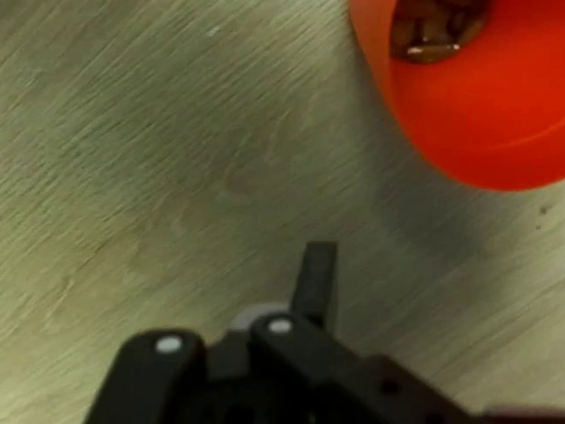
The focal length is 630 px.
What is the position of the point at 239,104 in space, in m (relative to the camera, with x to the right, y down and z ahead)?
(-0.019, -0.048, 0.290)

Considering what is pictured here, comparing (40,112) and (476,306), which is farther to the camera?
(476,306)

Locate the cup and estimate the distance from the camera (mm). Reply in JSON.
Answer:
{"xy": [534, 102], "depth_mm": 201}

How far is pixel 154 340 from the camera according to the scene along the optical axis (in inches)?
4.37

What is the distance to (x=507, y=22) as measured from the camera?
0.234 meters

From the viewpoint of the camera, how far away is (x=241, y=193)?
12.13 inches

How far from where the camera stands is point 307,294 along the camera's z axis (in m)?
0.131

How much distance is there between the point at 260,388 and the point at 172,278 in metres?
0.214

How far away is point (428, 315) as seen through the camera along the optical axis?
1.139 feet

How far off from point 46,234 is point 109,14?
105 mm

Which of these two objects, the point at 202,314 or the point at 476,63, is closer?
the point at 476,63

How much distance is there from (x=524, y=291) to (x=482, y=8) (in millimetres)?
170

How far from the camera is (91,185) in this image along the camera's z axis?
300mm

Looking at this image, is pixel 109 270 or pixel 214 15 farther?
pixel 109 270

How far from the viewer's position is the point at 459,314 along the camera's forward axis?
13.74 inches

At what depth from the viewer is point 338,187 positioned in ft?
1.019

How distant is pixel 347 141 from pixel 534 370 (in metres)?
0.193

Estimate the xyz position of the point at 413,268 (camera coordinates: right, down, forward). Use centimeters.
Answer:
(7.0, 3.0, 33.3)
